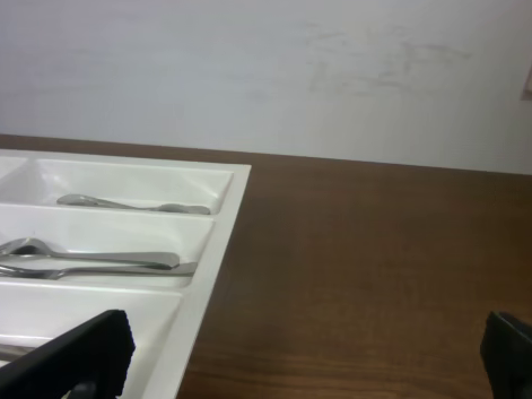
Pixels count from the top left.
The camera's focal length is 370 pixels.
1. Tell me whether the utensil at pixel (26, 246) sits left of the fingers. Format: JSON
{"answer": true}
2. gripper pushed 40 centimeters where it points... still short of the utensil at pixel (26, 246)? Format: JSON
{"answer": false}
